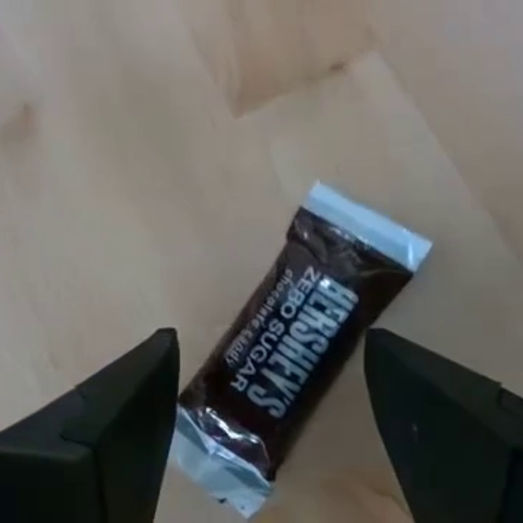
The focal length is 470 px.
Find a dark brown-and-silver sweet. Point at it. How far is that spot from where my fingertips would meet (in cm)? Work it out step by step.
Where the fingertips would meet: at (274, 348), depth ≈ 11.0 cm
Dark brown-and-silver sweet: at (298, 345), depth ≈ 10.9 cm
Forward = object depth − fingertip depth = 10.9 − 11.0 = -0.1 cm
Right of the fingertips ≈ 0.6 cm
Down from the fingertips ≈ -0.1 cm
Distance = √(forward² + right² + down²) = √((-0.1)² + 0.6² + (-0.1)²) = 0.6 cm
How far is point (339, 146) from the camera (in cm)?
12.4
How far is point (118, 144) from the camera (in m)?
0.132
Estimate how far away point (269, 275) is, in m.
0.118
